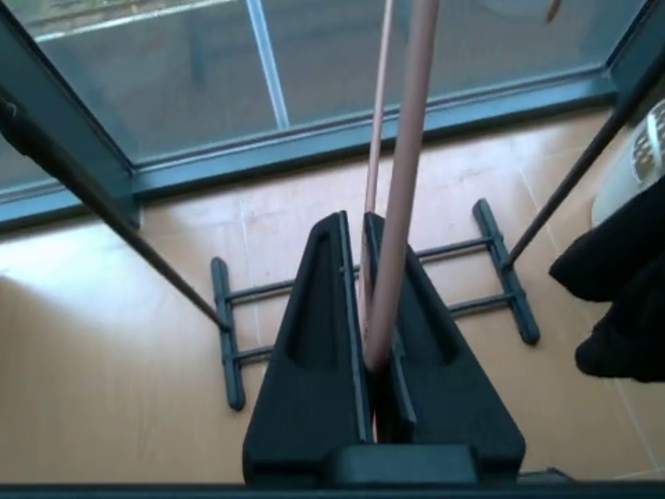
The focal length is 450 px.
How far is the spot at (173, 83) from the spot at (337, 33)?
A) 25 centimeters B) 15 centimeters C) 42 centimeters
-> C)
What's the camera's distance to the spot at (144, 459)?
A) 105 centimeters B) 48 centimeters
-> A)
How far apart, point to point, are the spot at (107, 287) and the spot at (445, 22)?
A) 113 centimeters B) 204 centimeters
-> A)
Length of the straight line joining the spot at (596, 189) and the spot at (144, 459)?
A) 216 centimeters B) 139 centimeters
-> B)
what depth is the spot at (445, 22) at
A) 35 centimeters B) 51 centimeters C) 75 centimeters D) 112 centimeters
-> D)
